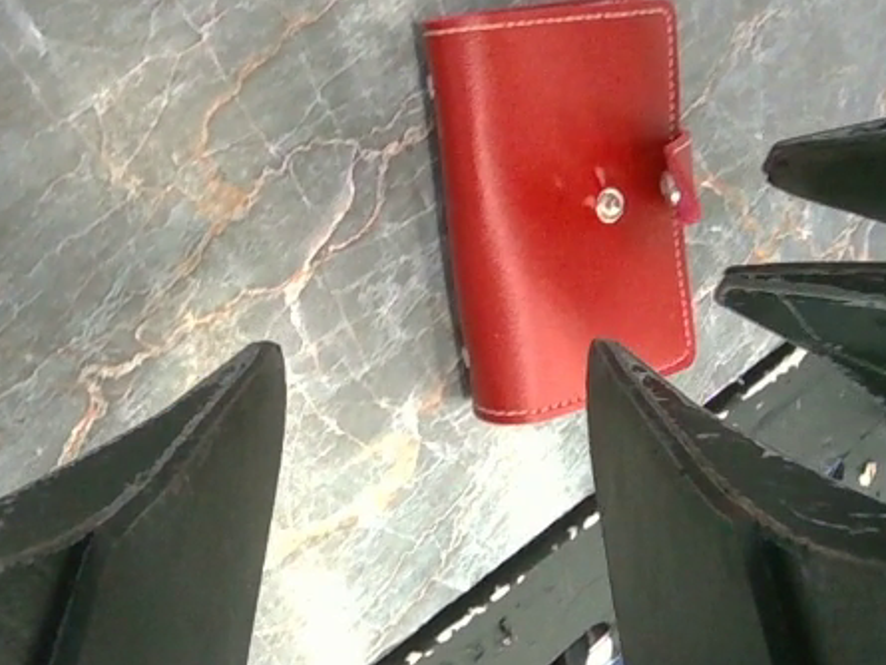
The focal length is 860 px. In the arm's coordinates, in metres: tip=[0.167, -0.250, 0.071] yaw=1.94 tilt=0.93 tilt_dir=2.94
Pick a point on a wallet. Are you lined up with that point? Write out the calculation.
Wallet: at (556, 90)
Where the gripper would land, going straight down: (272, 303)
Gap right in the image ≈ 0.069 m
Gap up in the image ≈ 0.050 m
Image right, in the arm's axes = (cos(yaw), sin(yaw)) = (cos(1.94), sin(1.94)) = (-0.361, 0.933)
Image up, in the arm's axes = (-sin(yaw), cos(yaw)) = (-0.933, -0.361)
Move = gap right × image right + gap up × image up = 0.069 × (-0.361, 0.933) + 0.050 × (-0.933, -0.361) = (-0.072, 0.046) m
Target = tip + move = (0.167, -0.250) + (-0.072, 0.046) = (0.095, -0.204) m
Length of the move = √((-0.072)² + 0.046²) = 0.085 m
Lined up (within 0.02 m)? 0.085 ≥ 0.02, so no
